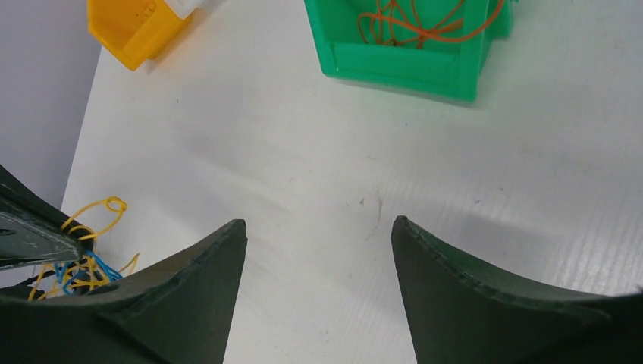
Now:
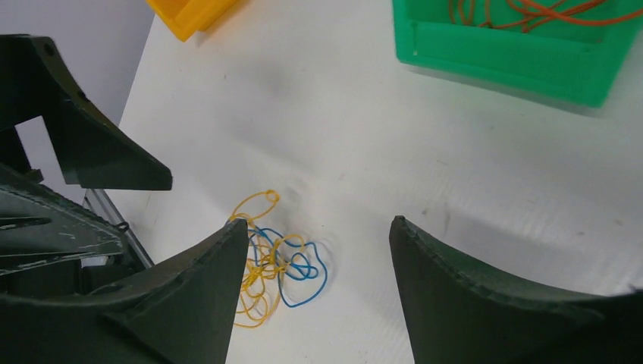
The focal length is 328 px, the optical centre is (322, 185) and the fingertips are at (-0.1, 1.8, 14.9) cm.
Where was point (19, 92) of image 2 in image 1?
out of view
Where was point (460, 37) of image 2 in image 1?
[370, 54]
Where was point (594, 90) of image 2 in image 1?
[465, 89]
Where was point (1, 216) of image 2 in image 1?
out of view
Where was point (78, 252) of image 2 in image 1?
[40, 259]
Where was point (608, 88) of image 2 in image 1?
[475, 87]
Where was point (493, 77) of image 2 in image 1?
[397, 84]
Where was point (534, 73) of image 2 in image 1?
[424, 79]
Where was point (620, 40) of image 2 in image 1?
[471, 52]
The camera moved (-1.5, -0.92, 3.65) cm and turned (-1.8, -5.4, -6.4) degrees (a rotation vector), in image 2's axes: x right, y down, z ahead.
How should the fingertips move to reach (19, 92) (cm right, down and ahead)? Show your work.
In image 1: out of view, so can't triangulate
Depth: about 19.8 cm
Right of the camera: about -18.5 cm
Down from the camera: about -5.7 cm
From the fingertips = (right, down, depth) - fingertips = (-18.5, -5.7, 19.8) - (-0.1, 1.8, 14.9) = (-18.4, -7.5, 4.9) cm
Between the fingers? no
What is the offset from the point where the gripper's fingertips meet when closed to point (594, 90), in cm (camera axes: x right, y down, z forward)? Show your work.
In image 1: (465, 89)
Lens distortion: small
With the camera's turn undone = (465, 89) rotated by (1.8, 5.4, 6.4) degrees = (516, 92)
Parallax in x = 516 - 594 = -78 px
Pixels from centre = 516 - 322 = 194 px
Depth = (focal length * move right - pixels from centre * move ahead) / parallax = (328 * (-1.5) - 194 * 3.65) / (-78) = (-492 - 708.1) / (-78) = -1200.1 / (-78) = 15.4 cm
Right of the camera = (x - centre x) * depth / focal length = (594 - 322) * 15.4 / 328 = 12.8 cm
Down from the camera = (y - centre y) * depth / focal length = (90 - 185) * 15.4 / 328 = -4.5 cm
From the fingertips = (right, down, depth) - fingertips = (12.8, -4.5, 15.4) - (-0.1, 1.8, 14.9) = (12.9, -6.3, 0.5) cm
Between the fingers? no
